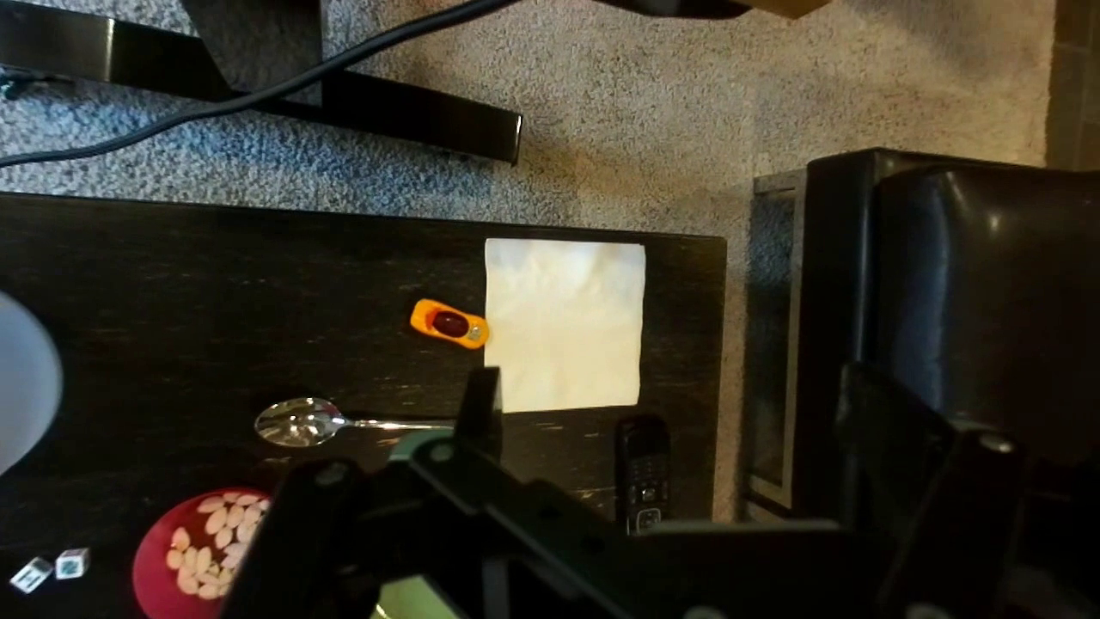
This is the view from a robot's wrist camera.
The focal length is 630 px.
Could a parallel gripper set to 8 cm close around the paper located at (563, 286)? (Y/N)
N
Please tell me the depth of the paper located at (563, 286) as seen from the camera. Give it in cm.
It's about 61.7 cm away.
